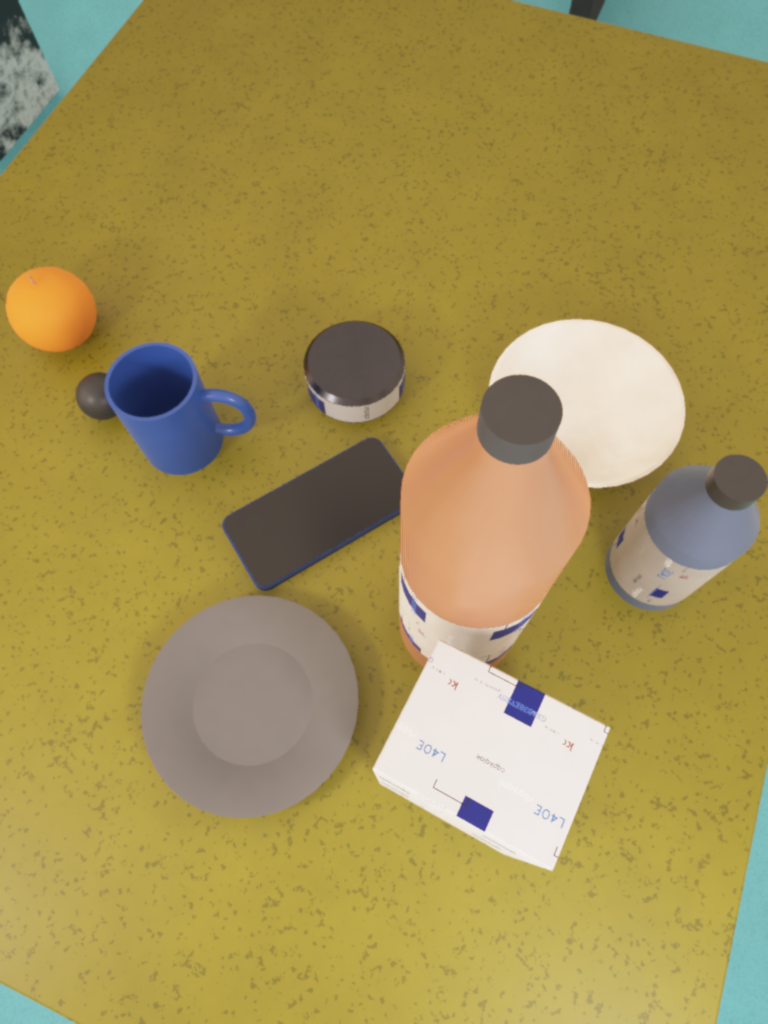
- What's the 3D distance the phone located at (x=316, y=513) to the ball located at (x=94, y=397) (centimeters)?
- roughly 20.5cm
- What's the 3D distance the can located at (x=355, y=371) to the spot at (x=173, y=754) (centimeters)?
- roughly 32.4cm
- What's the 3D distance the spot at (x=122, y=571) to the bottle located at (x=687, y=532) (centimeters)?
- roughly 41.3cm
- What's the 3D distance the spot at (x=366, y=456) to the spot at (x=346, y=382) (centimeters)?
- roughly 6.3cm
